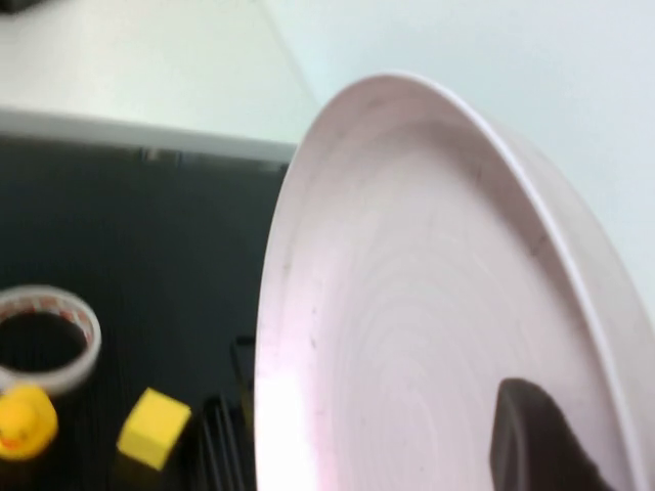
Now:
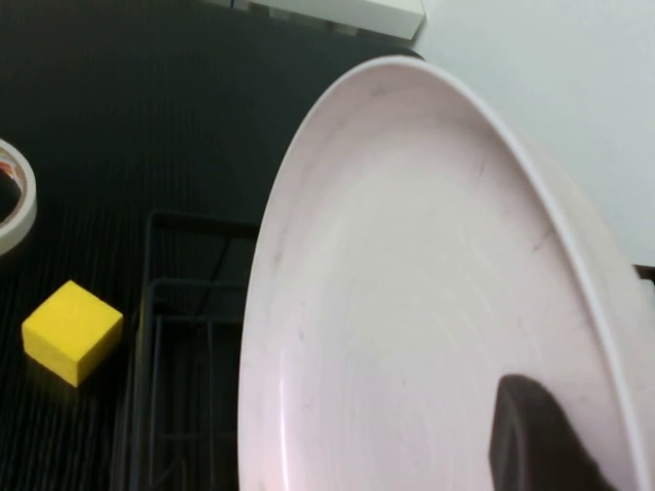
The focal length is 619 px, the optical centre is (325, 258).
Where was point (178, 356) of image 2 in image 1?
[228, 436]
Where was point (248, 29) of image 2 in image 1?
[215, 178]
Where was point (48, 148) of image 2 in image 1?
[93, 294]
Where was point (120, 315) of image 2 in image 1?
[188, 407]
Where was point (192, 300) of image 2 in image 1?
[227, 393]
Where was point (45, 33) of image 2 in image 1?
[66, 203]
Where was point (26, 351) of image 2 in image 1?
[120, 450]
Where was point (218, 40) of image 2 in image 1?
[195, 190]
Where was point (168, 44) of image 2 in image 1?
[160, 199]
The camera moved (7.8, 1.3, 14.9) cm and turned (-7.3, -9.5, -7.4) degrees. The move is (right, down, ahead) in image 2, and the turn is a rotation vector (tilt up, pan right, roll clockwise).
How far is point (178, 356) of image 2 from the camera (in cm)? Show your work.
In image 1: (228, 436)
Lens distortion: small
Corrected for the turn = (228, 436) rotated by (7.3, 9.5, 7.4) degrees = (316, 345)
Disparity in x = 316 - 178 = 138 px
Pixels from centre = 316 - 325 = -9 px
Depth = (focal length * move right - pixels from centre * move ahead) / disparity = (619 * 7.8 - (-9) * 14.9) / 138 = (4828.2 - (-134.1)) / 138 = 4962.3 / 138 = 36.0 cm
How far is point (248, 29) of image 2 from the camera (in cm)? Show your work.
In image 1: (215, 178)
Lens distortion: small
Corrected for the turn = (215, 178) rotated by (7.3, 9.5, 7.4) degrees = (334, 91)
Disparity in x = 334 - 248 = 86 px
Pixels from centre = 334 - 325 = 9 px
Depth = (focal length * move right - pixels from centre * move ahead) / disparity = (619 * 7.8 - 9 * 14.9) / 86 = (4828.2 - 134.1) / 86 = 4694.1 / 86 = 54.6 cm
